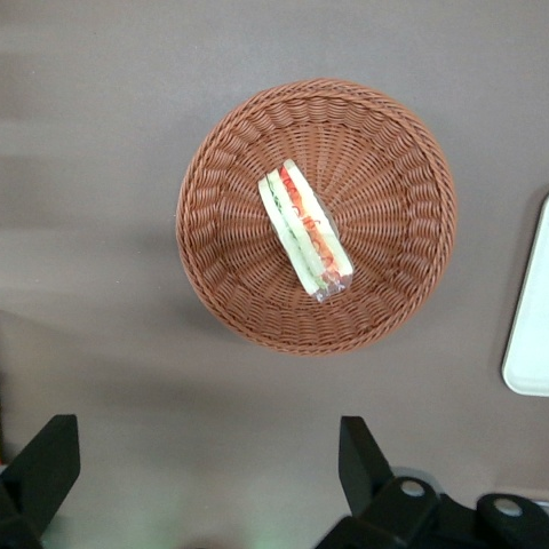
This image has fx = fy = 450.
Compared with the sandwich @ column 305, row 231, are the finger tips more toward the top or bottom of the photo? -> The finger tips are nearer the bottom of the photo than the sandwich @ column 305, row 231.
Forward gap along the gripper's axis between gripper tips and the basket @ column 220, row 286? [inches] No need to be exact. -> About 14 inches, forward only.
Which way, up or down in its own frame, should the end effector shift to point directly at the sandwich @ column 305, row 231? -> It's up.
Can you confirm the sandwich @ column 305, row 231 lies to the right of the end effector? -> yes
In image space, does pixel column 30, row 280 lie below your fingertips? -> No.
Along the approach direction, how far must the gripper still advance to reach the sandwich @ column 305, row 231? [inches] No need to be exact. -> The sandwich @ column 305, row 231: 11 inches.
